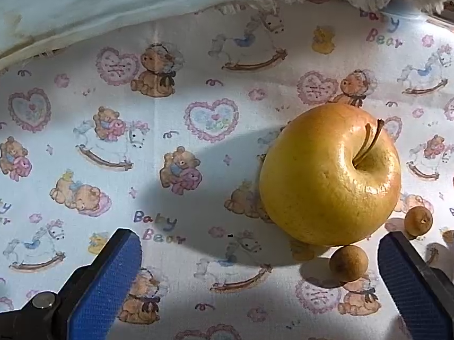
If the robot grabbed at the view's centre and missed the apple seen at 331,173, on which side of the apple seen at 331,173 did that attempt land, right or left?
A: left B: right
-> A
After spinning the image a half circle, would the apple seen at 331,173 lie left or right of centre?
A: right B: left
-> B
